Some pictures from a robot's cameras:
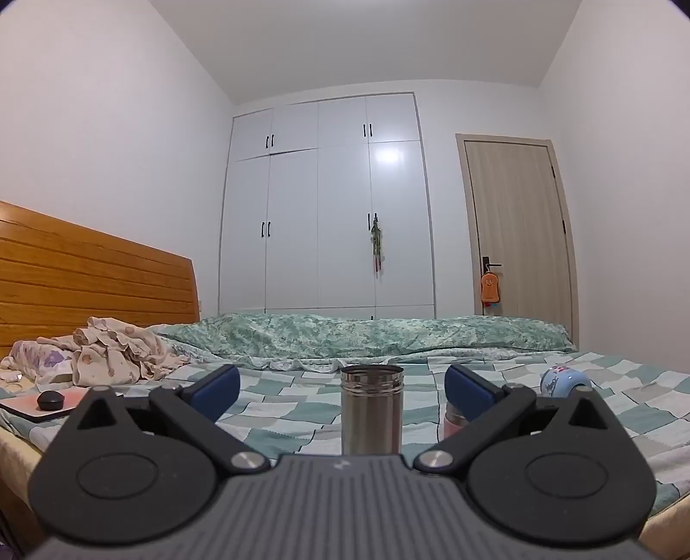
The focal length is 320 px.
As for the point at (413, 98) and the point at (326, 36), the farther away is the point at (413, 98).
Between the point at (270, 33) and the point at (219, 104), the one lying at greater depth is the point at (219, 104).
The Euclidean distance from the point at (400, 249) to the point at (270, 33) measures 2.11 m.
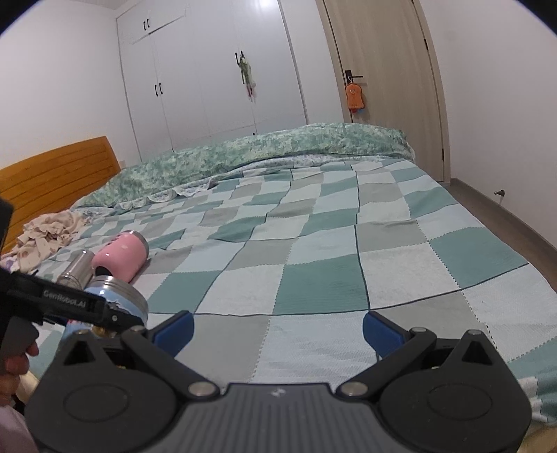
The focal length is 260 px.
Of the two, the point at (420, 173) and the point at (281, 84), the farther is the point at (281, 84).
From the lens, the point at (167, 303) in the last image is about 0.34 m away.
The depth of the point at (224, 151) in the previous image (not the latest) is 2.73 m.
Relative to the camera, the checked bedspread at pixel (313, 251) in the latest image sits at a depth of 0.38 m.
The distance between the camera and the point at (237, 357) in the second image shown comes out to 0.23 m.
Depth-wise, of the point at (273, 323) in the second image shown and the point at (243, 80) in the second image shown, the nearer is the point at (273, 323) in the second image shown.
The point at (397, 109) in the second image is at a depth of 1.79 m.
